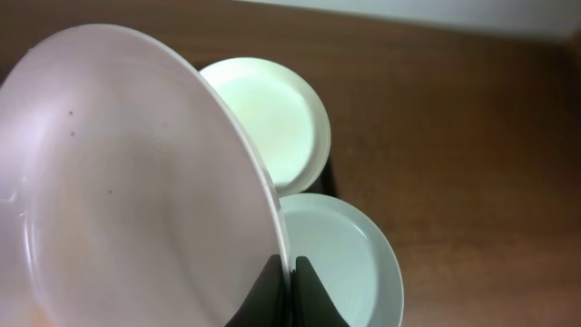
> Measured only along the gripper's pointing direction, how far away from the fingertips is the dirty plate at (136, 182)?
3.1 cm
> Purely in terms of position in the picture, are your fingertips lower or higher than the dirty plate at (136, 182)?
lower
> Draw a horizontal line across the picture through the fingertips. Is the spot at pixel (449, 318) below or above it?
below
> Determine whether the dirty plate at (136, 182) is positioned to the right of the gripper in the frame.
no
